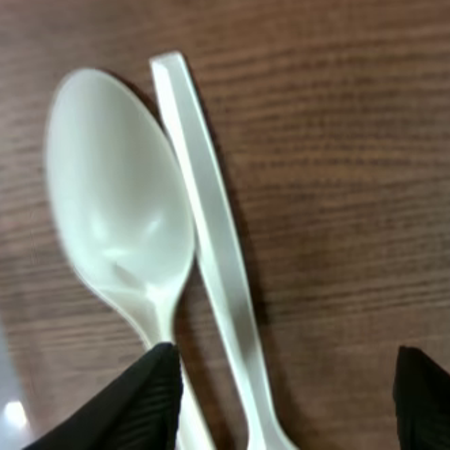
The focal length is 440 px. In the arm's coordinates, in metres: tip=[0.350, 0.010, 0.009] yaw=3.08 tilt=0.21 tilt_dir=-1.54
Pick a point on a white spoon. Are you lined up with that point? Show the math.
White spoon: pixel (114, 178)
Going straight down, the gripper lands at: (288, 315)
Offset right in the picture ≈ -0.044 m
Offset up in the picture ≈ 0.036 m
Picture right, in the arm's axes = (cos(yaw), sin(yaw)) = (cos(3.08), sin(3.08)) = (-0.998, 0.062)
Picture up, in the arm's axes = (-sin(yaw), cos(yaw)) = (-0.062, -0.998)
Move = offset right · picture right + offset up · picture up = -0.044 · (-0.998, 0.062) + 0.036 · (-0.062, -0.998) = (0.042, -0.039) m
New position = tip + move = (0.350, 0.010) + (0.042, -0.039) = (0.392, -0.029) m
Distance to move = √(0.042² + (-0.039)²) = 0.057 m
Lined up (within 0.02 m)? 0.057 ≥ 0.02, so no
